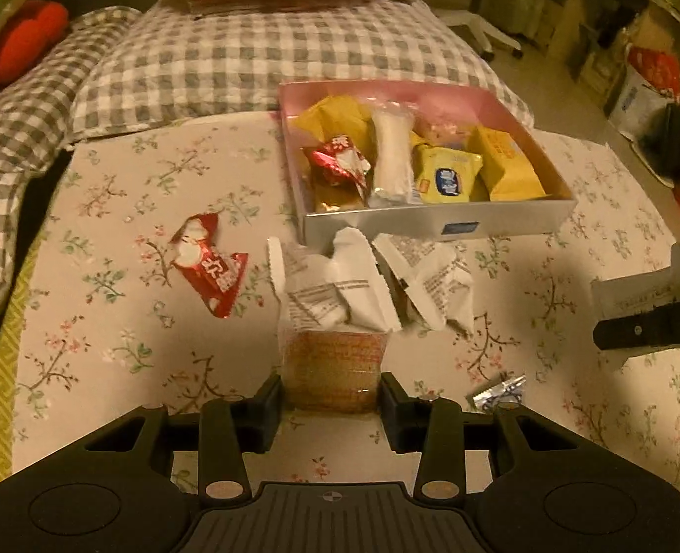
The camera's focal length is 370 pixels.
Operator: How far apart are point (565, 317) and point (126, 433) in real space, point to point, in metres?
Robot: 0.314m
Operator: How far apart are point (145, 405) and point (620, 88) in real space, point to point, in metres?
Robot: 2.030m
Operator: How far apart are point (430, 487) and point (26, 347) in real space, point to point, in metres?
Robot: 0.297m
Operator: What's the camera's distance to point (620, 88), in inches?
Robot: It's 47.4in away.
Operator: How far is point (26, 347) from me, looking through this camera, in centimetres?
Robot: It's 20.4cm away.
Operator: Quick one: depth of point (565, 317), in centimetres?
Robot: Roughly 27.1cm from the viewpoint.
